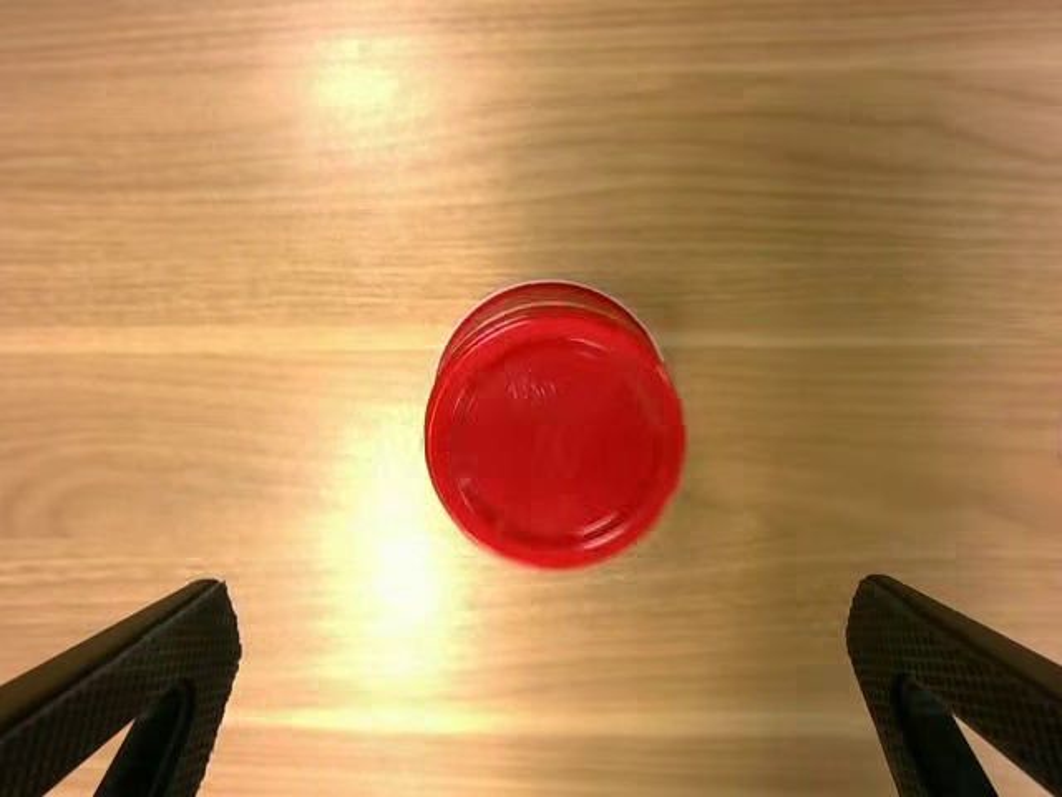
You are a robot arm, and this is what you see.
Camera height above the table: 26.4 centimeters
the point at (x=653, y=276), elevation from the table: 0.0 centimeters
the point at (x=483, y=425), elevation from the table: 11.2 centimeters
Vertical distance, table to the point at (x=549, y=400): 11.1 centimeters
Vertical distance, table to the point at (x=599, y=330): 11.1 centimeters
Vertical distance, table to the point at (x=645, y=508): 11.1 centimeters
